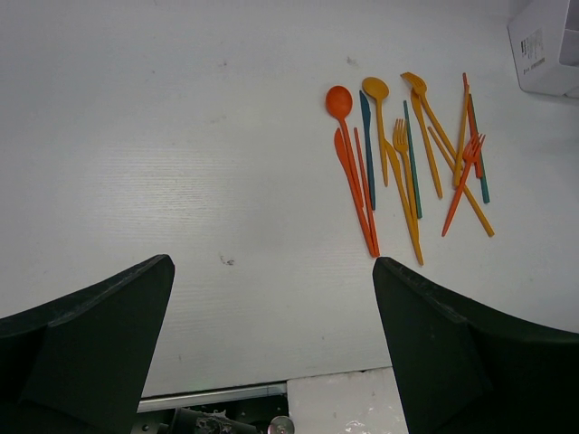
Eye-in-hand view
do the fingertips undershoot the teal knife @ x=365, y=104 when the gripper goes 90 centimetres forward?
A: Yes B: No
B
Is the gap between the gripper fingertips and the orange spoon @ x=338, y=97 larger than 80 centimetres, measured in a straight line?
A: No B: Yes
A
Which way along the left-right axis of the frame is the hand from the teal knife @ x=365, y=104?
A: left B: right
A
